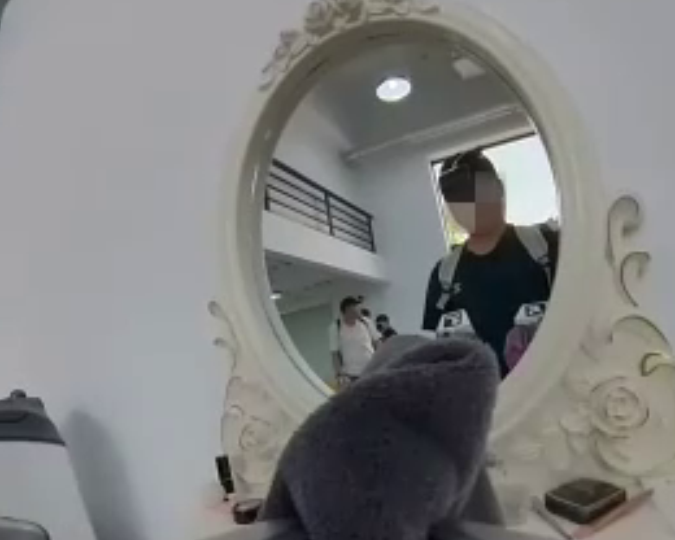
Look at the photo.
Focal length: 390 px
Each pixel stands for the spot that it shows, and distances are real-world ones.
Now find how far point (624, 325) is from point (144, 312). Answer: 81.9 cm.
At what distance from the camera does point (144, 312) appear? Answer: 77.0 cm.
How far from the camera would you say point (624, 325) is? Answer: 35.1 cm.
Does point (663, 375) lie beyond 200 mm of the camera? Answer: Yes.
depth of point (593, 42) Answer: 39.6 cm.
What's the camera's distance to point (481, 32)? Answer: 46.3 cm.
